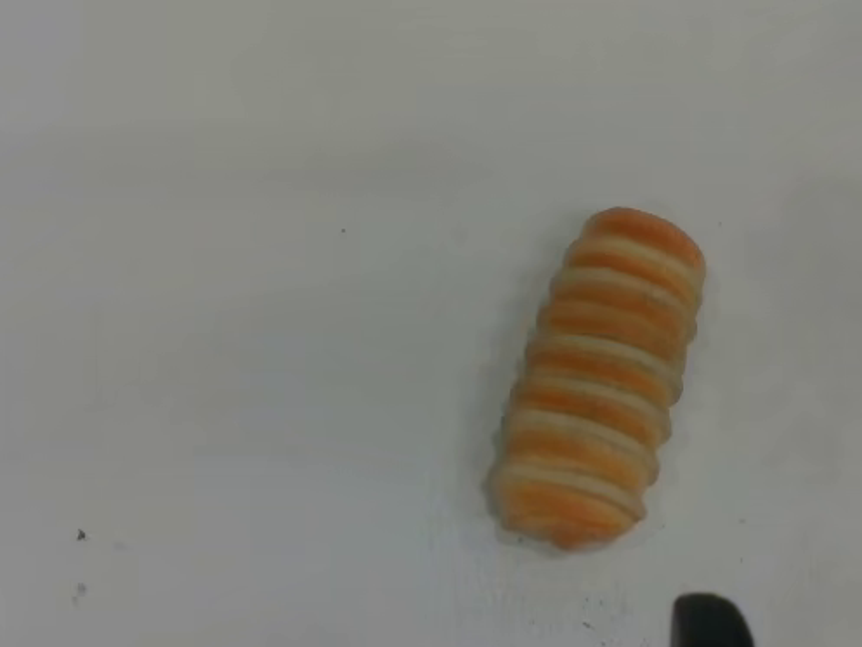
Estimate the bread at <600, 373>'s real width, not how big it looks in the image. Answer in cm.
6.3
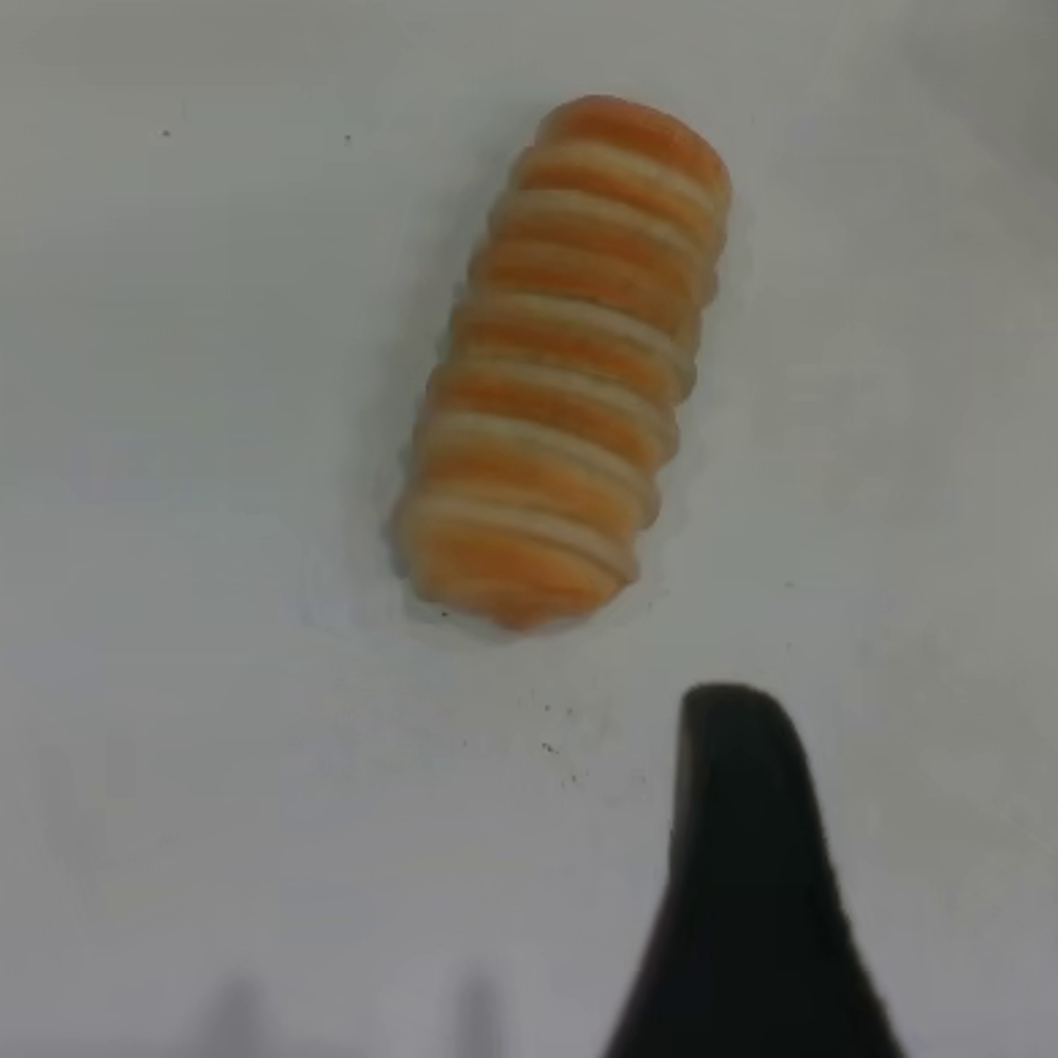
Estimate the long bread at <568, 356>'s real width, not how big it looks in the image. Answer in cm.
6.3
